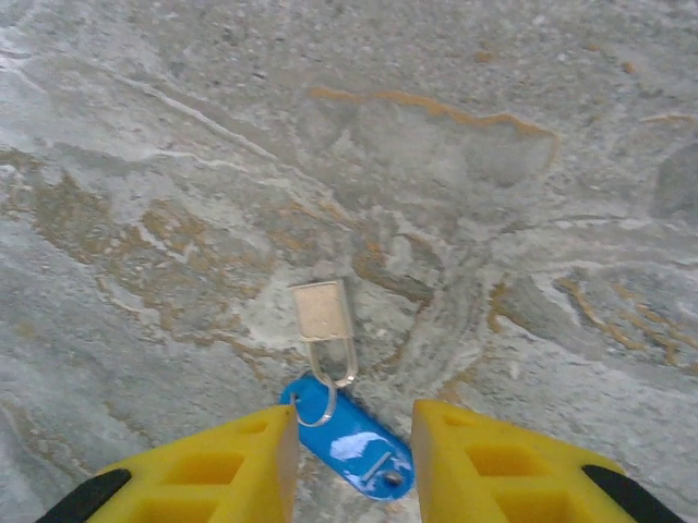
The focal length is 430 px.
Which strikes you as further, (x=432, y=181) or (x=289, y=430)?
(x=432, y=181)

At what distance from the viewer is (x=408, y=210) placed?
119 mm

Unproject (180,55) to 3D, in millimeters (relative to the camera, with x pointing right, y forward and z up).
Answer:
(-53, 131, 64)

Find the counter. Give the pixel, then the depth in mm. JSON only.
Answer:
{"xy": [436, 163], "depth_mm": 115}

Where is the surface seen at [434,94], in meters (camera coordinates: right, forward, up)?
(0.022, 0.112, 0.044)

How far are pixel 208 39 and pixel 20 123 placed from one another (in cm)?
8.2

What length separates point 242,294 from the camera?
13.7cm

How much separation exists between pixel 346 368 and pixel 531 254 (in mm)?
63

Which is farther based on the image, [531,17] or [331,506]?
[331,506]

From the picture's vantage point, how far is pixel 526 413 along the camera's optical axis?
0.118 metres

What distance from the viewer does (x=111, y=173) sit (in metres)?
0.144

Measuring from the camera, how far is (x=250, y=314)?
138 mm

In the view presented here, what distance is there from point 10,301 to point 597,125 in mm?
211

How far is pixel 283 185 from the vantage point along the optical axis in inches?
5.03

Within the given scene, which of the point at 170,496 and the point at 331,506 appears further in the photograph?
the point at 331,506

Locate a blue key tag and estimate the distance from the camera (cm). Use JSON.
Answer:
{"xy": [351, 441], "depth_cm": 12.8}

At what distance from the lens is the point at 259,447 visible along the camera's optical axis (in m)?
0.071

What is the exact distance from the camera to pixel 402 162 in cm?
11.7

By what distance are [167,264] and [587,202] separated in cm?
12.8
